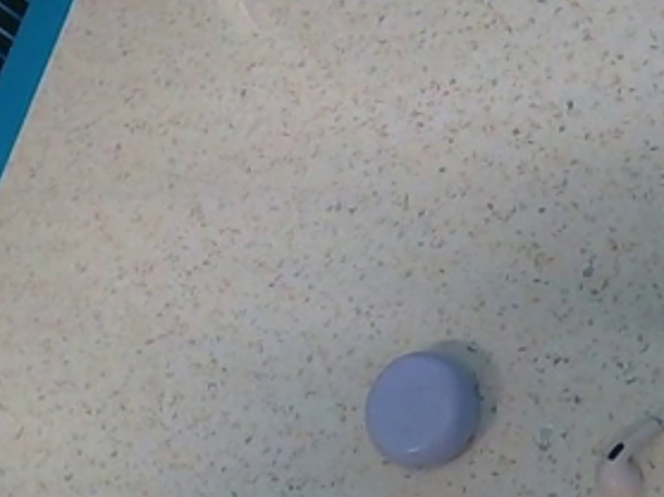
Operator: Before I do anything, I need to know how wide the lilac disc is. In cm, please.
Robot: 4.9 centimetres
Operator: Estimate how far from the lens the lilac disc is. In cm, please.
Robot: 38.4 centimetres
